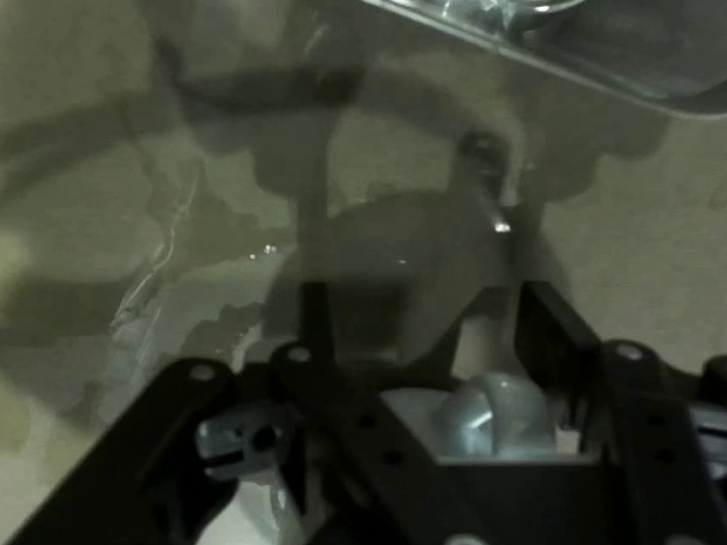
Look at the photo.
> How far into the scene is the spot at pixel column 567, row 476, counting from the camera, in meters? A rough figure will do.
about 0.09 m
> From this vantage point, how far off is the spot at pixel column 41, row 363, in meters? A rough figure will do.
about 0.19 m
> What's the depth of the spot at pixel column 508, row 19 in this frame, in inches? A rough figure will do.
about 10 in
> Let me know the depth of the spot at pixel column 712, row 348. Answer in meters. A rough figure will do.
about 0.20 m
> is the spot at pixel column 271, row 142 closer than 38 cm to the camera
yep
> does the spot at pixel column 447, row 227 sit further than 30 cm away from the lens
nope
